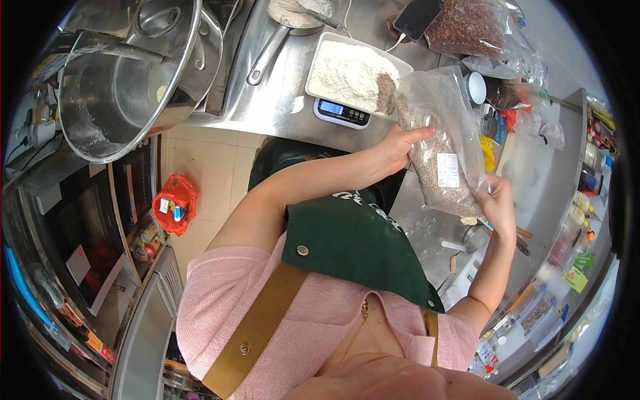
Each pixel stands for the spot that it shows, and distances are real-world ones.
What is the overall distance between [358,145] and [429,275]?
33.49 inches

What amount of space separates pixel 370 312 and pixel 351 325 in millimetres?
52

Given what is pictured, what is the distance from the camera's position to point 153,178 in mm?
1065

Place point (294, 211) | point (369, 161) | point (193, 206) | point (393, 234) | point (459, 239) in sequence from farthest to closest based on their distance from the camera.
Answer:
point (193, 206), point (459, 239), point (369, 161), point (393, 234), point (294, 211)

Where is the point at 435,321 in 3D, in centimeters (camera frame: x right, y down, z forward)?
(15.6, 14.6, 19.6)

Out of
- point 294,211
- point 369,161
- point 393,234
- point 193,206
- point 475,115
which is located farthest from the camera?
point 193,206

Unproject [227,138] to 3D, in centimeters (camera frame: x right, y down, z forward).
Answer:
(-54.7, -44.4, 118.4)

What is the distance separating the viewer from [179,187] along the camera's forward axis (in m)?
1.08

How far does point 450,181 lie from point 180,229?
1454 mm

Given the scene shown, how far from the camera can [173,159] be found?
3.807 feet

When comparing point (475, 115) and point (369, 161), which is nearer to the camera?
point (369, 161)

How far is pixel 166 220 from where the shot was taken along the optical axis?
3.711ft

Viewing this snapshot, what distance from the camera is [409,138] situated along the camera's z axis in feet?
0.97

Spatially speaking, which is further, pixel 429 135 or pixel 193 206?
pixel 193 206

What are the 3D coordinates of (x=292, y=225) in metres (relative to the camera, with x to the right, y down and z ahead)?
(-0.021, 0.019, 0.218)

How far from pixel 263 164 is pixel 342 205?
39.0 centimetres

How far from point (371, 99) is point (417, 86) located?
0.11 meters

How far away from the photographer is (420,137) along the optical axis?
11.62 inches

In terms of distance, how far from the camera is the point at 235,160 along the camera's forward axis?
1.26 meters

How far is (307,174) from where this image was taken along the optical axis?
1.053 feet

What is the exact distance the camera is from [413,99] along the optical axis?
0.30 m

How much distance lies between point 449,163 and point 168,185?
4.554ft

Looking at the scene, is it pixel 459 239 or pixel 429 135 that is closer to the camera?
pixel 429 135
